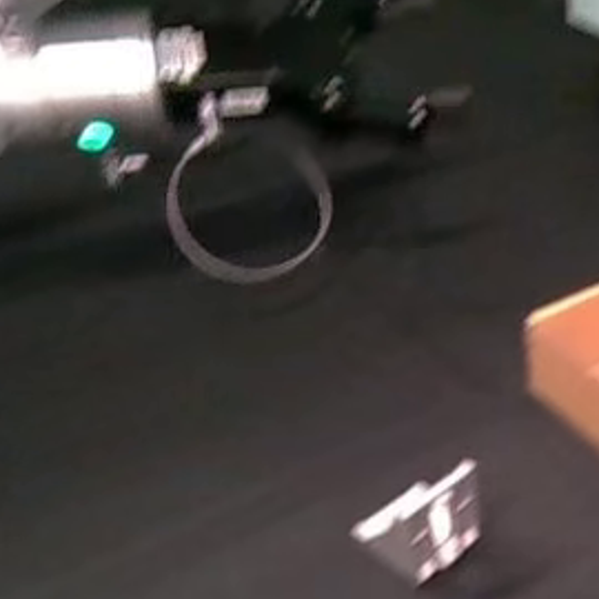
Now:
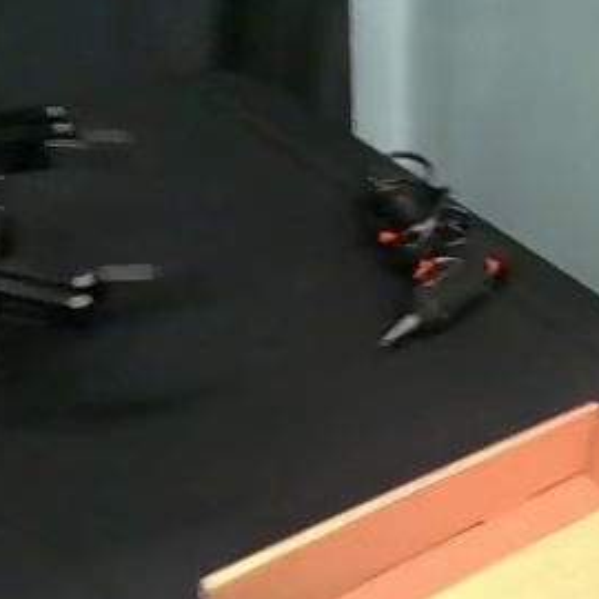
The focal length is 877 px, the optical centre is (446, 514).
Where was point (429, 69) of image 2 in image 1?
out of view
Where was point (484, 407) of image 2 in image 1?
out of view
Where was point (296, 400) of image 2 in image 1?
[567, 222]
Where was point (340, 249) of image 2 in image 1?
[587, 110]
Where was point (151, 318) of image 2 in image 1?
[439, 174]
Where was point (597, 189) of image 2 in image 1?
out of view
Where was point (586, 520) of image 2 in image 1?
out of view
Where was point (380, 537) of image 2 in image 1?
out of view
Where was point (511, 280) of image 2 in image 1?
out of view
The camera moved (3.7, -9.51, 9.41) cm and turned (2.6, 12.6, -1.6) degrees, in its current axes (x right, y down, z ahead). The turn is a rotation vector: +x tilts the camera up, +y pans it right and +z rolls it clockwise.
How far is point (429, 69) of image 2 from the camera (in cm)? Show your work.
Match in image 1: out of view, so can't triangulate
Depth: about 104.1 cm
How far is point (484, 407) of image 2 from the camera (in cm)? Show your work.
Match in image 1: out of view, so can't triangulate
Depth: about 46.2 cm
